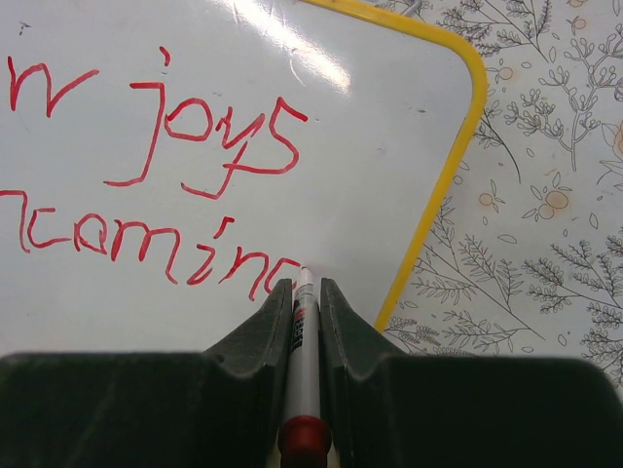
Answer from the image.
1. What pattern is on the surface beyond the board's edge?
Leafy branches and small flowers
2. Of the red marker at (302, 331) and pixel (567, 251), is the latter farther from the camera? Reply YES or NO.
YES.
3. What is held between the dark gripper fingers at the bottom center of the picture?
A marker
4. What's the range from the camera to pixel (375, 379) (centimeters)?
Maybe 4.2 cm.
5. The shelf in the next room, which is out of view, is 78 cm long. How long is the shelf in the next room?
The shelf in the next room is 78 cm long.
6. What distance is pixel (219, 33) from the camera at (centimeters)?
Around 16.6 cm.
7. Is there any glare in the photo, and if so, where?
Yes, there is a bright patch of glare near the top of the white board.
